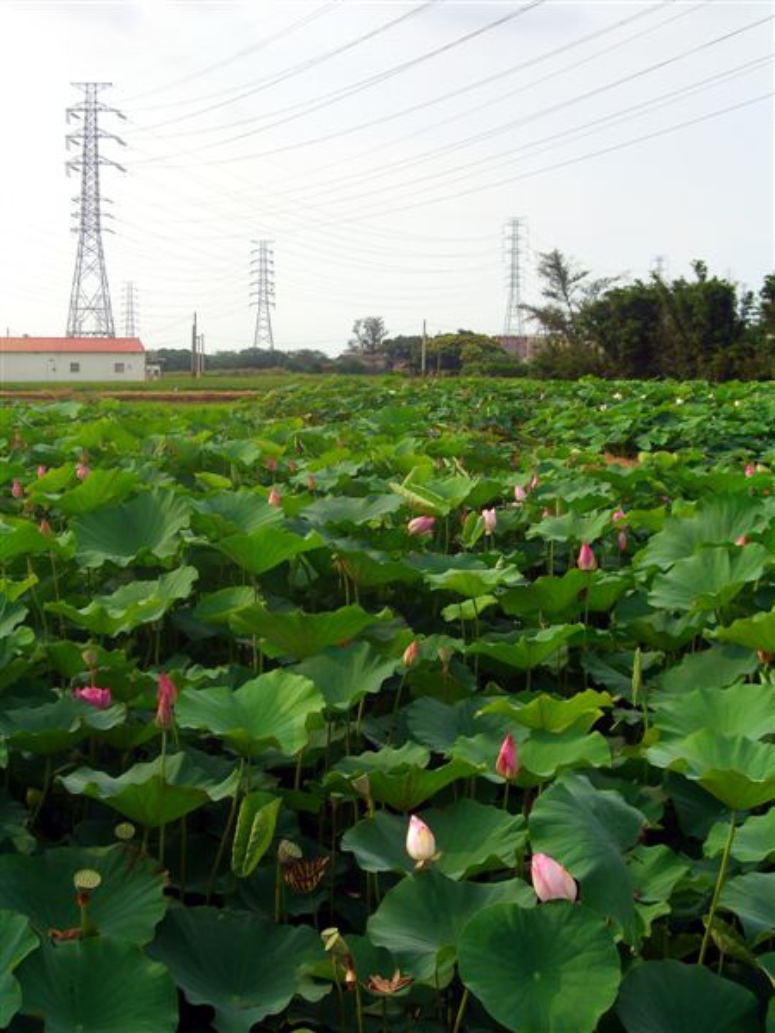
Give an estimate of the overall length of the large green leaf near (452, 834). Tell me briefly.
My estimate is 0.47 m.
